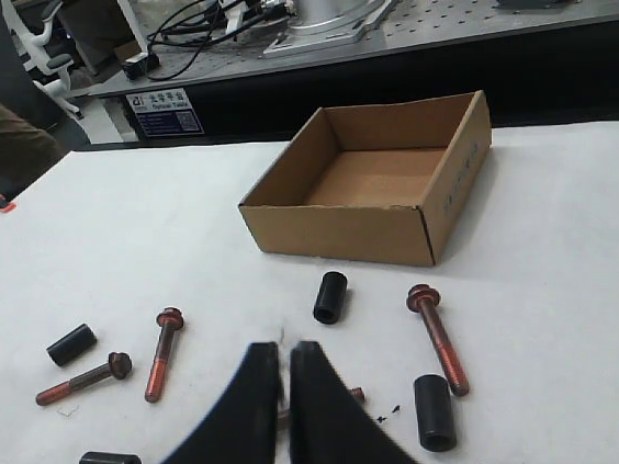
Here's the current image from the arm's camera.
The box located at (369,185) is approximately 18.2 cm in width.
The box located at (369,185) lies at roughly 46.4 cm from the camera.
